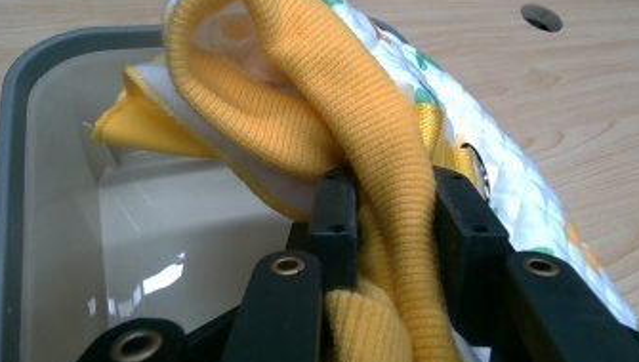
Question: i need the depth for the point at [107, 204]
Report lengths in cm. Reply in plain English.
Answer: The point at [107, 204] appears at a camera distance of 25.1 centimeters.

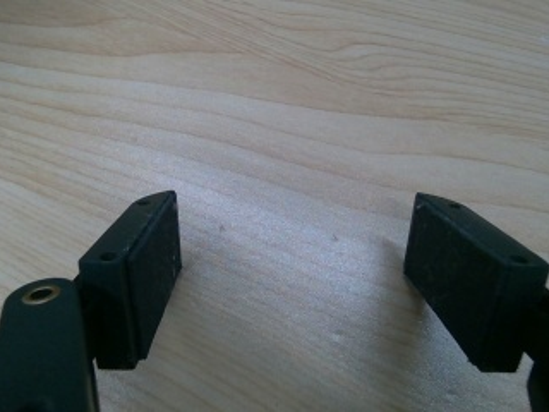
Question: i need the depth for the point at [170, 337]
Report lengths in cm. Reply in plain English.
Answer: The point at [170, 337] appears at a camera distance of 9.6 centimeters.

